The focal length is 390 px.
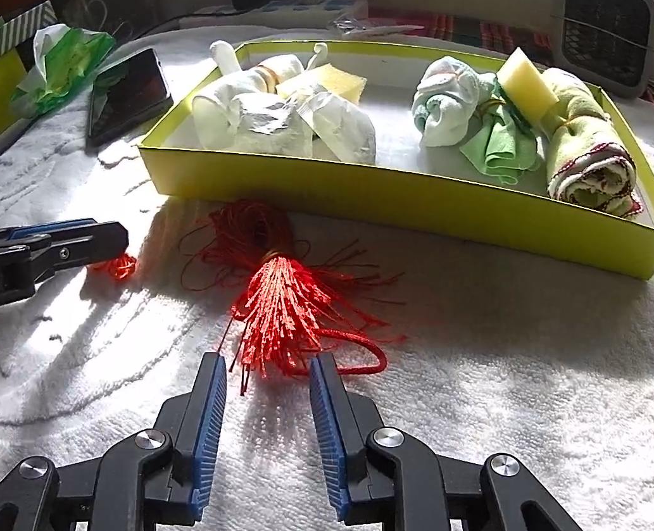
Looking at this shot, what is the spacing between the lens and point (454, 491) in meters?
0.07

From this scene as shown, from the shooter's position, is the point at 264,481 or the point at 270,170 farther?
the point at 270,170

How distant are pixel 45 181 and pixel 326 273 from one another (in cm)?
23.7

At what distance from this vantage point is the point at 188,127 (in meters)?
0.22

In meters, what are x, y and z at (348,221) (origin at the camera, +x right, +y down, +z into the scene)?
(0.010, -0.021, 0.186)

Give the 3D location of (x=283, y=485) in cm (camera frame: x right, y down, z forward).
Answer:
(-1.2, 7.3, 11.4)

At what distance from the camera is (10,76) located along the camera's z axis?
33.1cm

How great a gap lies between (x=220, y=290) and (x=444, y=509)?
5.22 inches

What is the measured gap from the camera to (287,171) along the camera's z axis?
0.542 ft

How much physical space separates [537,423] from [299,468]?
0.289ft

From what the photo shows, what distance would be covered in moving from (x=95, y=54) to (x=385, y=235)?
16.14 inches

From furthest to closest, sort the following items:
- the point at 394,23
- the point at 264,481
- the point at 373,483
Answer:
the point at 394,23 → the point at 264,481 → the point at 373,483

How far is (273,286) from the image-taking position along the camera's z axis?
145 mm

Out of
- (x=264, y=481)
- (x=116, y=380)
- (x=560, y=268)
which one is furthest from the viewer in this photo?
(x=560, y=268)

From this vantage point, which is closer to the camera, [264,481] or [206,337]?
[264,481]

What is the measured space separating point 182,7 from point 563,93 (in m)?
0.64

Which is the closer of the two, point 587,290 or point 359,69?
point 587,290

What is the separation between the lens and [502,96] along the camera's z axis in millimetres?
190

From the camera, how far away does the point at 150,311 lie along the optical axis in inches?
6.36

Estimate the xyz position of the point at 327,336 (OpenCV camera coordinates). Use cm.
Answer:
(0.1, 2.7, 14.7)

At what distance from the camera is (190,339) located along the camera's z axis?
152 millimetres

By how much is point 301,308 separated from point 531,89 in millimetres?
169

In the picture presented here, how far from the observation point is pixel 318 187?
16.8 cm
